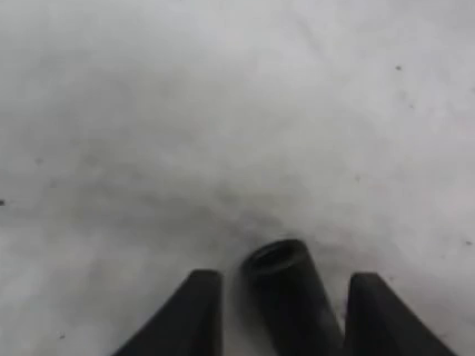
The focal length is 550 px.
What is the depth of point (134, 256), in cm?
13.2
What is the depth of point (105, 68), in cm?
12.8
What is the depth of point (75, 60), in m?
0.125
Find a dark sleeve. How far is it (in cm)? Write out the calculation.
Location: (294, 313)
Endpoints: (265, 330), (328, 302)
Size in the image = sqrt((328 - 265)^2 + (330 - 302)^2) = 69 px
True size ≈ 1.7 cm
Distance = focal length * true size / size in the image = 550 * 1.7 / 69 = 13.6 cm
